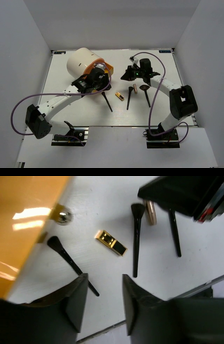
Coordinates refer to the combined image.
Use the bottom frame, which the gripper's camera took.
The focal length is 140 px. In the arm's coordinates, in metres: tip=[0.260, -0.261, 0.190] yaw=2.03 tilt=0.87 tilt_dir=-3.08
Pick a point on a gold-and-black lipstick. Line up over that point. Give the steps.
Gold-and-black lipstick: pixel (111, 242)
Where the gripper would land: (75, 261)
Gap right in the image ≈ 0.078 m
Gap up in the image ≈ 0.043 m
Image right, in the arm's axes = (cos(yaw), sin(yaw)) = (cos(2.03), sin(2.03)) = (-0.443, 0.896)
Image up, in the arm's axes = (-sin(yaw), cos(yaw)) = (-0.896, -0.443)
Move = gap right × image right + gap up × image up = 0.078 × (-0.443, 0.896) + 0.043 × (-0.896, -0.443) = (-0.073, 0.051) m
Target = tip + move = (0.260, -0.261) + (-0.073, 0.051) = (0.187, -0.210) m
Length of the move = √((-0.073)² + 0.051²) = 0.089 m
Lined up already (within 0.02 m)? 0.089 ≥ 0.02, so no
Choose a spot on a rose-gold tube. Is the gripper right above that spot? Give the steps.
Rose-gold tube: pixel (151, 212)
Where the gripper would land: (75, 261)
Gap right in the image ≈ 0.188 m
Gap up in the image ≈ 0.119 m
Image right, in the arm's axes = (cos(yaw), sin(yaw)) = (cos(2.03), sin(2.03)) = (-0.443, 0.896)
Image up, in the arm's axes = (-sin(yaw), cos(yaw)) = (-0.896, -0.443)
Move = gap right × image right + gap up × image up = 0.188 × (-0.443, 0.896) + 0.119 × (-0.896, -0.443) = (-0.190, 0.116) m
Target = tip + move = (0.260, -0.261) + (-0.190, 0.116) = (0.070, -0.145) m
Length of the move = √((-0.190)² + 0.116²) = 0.223 m
Lined up (within 0.02 m)? 0.223 ≥ 0.02, so no
